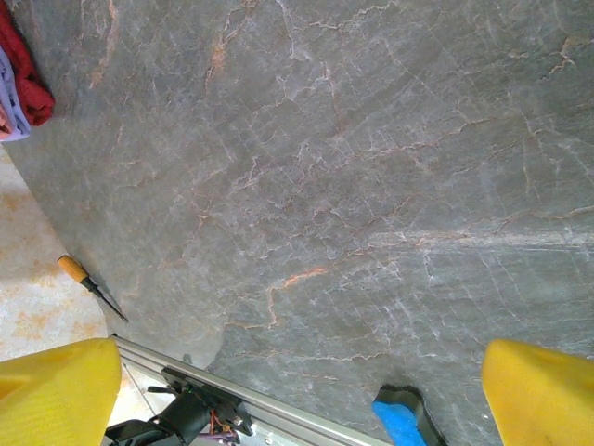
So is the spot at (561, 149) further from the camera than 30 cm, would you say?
no

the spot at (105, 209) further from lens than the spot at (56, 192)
no

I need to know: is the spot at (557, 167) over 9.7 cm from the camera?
yes

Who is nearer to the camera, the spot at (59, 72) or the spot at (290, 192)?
the spot at (290, 192)

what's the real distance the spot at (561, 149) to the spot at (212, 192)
24.6 cm

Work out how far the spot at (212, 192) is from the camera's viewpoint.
31.3 cm

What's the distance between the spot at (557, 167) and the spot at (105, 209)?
47.1 cm

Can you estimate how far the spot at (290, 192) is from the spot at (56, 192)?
44.9 cm

